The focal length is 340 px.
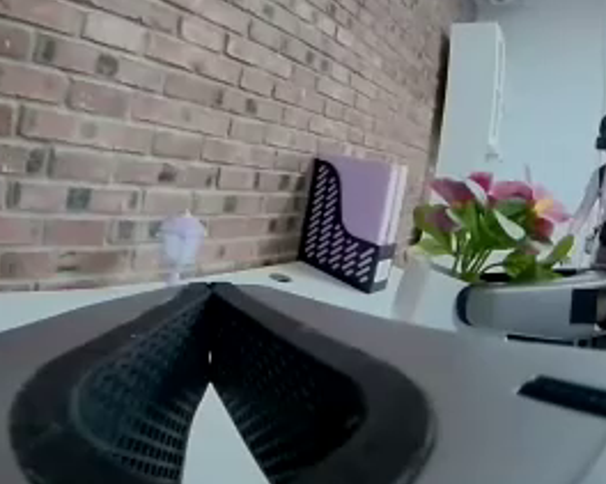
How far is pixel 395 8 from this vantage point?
1.233 meters

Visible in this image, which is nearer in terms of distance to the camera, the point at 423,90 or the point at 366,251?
the point at 366,251

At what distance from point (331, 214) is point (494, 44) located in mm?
1479

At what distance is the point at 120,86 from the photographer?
482mm

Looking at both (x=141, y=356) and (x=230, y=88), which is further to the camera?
(x=230, y=88)

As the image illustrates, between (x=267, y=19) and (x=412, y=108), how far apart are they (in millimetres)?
1085

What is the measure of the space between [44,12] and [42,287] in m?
0.464

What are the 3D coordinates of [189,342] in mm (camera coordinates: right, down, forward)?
(-33, 33, 109)

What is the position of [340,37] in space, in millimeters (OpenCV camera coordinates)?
(148, -611, 963)

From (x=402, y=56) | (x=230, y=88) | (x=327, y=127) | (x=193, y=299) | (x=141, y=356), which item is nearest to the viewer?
(x=141, y=356)

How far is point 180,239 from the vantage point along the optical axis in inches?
20.80

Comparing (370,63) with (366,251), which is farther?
(370,63)

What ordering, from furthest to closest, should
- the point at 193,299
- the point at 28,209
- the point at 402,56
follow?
the point at 402,56, the point at 28,209, the point at 193,299

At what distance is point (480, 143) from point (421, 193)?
423 mm

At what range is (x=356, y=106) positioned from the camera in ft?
3.790

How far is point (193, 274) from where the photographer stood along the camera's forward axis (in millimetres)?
787

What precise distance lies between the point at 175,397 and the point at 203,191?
0.661 meters

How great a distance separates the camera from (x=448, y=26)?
6.278 feet

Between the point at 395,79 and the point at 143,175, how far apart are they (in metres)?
1.190

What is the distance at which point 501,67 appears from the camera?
1.785 metres

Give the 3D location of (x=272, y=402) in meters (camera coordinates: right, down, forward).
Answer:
(-0.007, 0.043, 0.097)

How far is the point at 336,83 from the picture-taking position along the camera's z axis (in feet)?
3.317

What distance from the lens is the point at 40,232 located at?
470 millimetres
